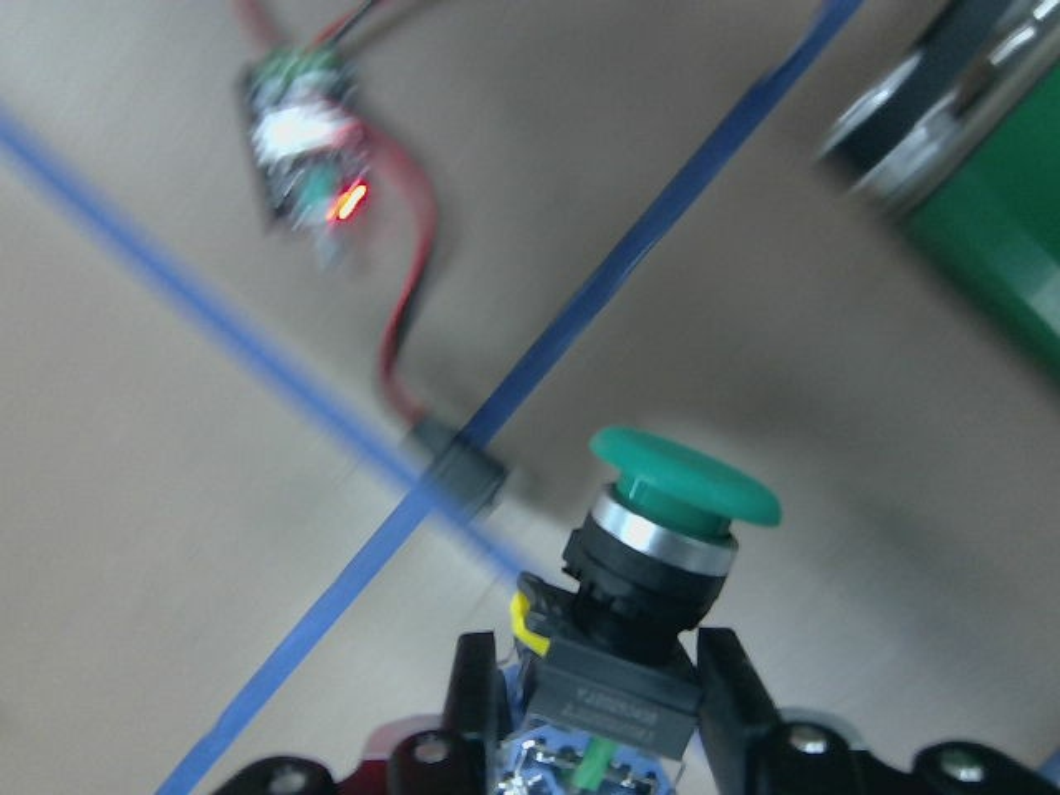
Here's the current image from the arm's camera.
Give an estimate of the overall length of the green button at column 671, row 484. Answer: 39 mm
